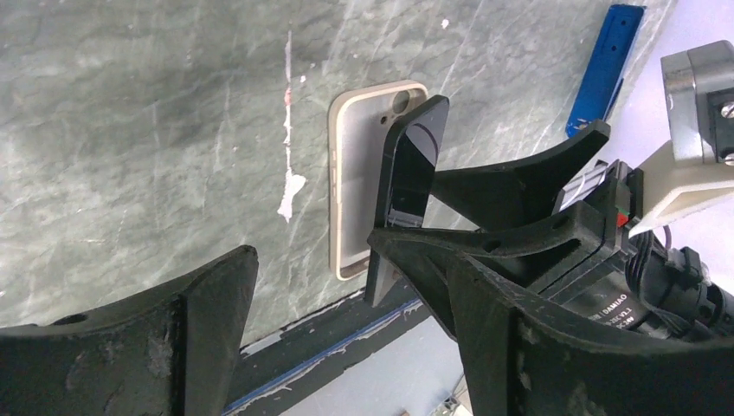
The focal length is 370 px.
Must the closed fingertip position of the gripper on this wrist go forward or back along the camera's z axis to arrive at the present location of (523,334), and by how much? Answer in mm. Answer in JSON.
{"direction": "back", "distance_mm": 73}

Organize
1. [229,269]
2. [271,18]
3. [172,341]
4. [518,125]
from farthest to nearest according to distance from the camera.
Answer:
[518,125] → [271,18] → [229,269] → [172,341]

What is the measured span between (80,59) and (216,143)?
0.063 metres

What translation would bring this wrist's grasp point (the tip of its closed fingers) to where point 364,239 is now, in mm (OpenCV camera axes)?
(5, 6, 155)

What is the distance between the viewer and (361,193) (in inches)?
10.94

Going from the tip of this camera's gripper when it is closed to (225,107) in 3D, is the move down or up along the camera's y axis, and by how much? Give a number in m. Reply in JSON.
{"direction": "up", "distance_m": 0.067}

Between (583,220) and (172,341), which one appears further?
(583,220)

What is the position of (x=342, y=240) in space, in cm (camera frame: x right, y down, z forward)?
(-1.8, 2.3, 28.8)

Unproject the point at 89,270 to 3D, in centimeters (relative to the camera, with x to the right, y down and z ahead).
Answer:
(-13.3, 2.9, 17.8)

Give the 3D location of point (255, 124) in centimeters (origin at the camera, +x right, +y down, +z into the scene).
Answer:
(-5.8, -4.5, 19.6)

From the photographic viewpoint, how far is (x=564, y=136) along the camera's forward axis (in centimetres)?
48.3

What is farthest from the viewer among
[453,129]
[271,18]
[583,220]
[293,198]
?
[453,129]

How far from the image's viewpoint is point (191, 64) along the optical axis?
0.162 meters

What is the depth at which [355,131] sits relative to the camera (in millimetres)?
241

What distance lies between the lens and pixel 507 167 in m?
0.244

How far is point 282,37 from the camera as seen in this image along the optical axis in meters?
0.182

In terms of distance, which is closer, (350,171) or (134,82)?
(134,82)

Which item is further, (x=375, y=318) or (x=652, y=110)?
(x=652, y=110)

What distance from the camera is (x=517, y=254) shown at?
0.161 metres

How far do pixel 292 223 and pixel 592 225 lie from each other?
0.173 meters

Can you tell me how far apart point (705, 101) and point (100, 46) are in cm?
22.6

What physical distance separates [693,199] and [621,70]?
1.077 feet

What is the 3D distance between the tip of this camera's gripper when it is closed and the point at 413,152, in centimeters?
9.5

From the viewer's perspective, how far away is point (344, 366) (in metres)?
0.394

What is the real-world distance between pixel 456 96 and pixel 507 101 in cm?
8.3

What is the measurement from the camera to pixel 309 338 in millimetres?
333

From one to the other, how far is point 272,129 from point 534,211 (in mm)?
175
